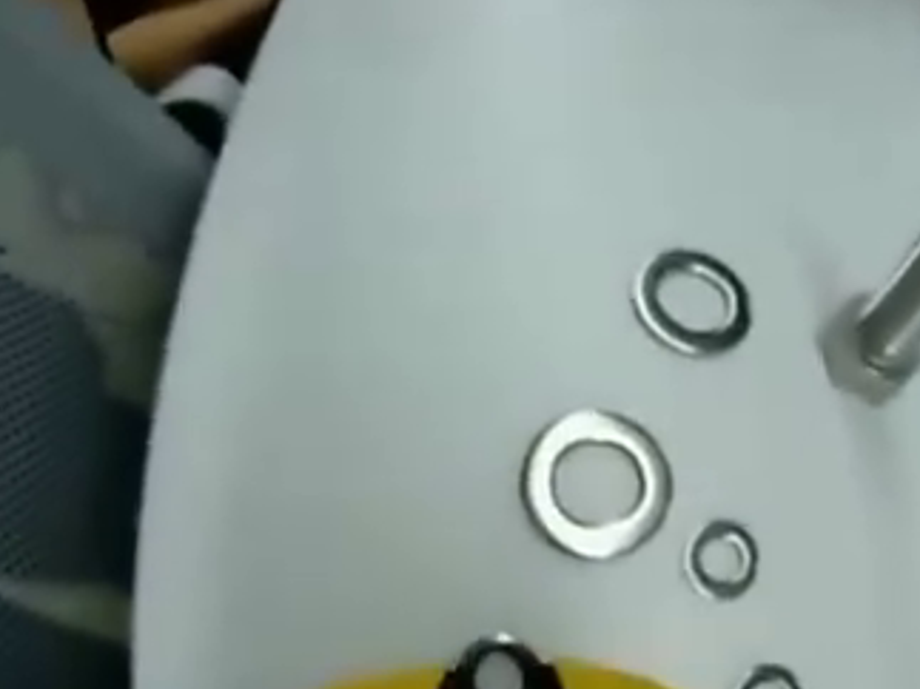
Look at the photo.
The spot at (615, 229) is 0.0 inches above the work surface.
